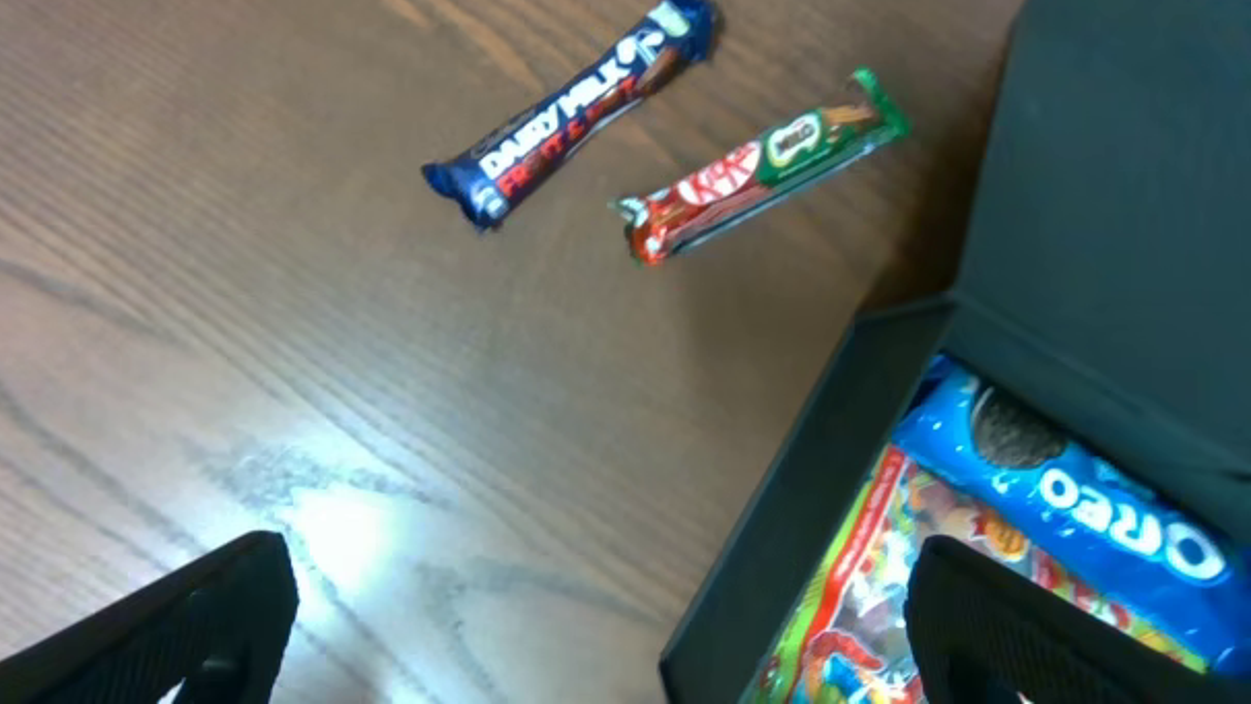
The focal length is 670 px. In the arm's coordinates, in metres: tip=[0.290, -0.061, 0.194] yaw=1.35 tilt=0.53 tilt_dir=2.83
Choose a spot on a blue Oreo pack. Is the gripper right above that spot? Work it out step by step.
Blue Oreo pack: pixel (1138, 550)
Spot straight below the gripper: (567, 442)
Gap right in the image ≈ 0.224 m
Gap up in the image ≈ -0.037 m
Image right, in the arm's axes = (cos(yaw), sin(yaw)) = (cos(1.35), sin(1.35)) = (0.219, 0.976)
Image up, in the arm's axes = (-sin(yaw), cos(yaw)) = (-0.976, 0.219)
Move = gap right × image right + gap up × image up = 0.224 × (0.219, 0.976) + (-0.037) × (-0.976, 0.219) = (0.085, 0.211) m
New position = tip + move = (0.290, -0.061) + (0.085, 0.211) = (0.375, 0.150) m
Distance to move = √(0.085² + 0.211²) = 0.227 m
Lined up (within 0.02 m)? 0.227 ≥ 0.02, so no
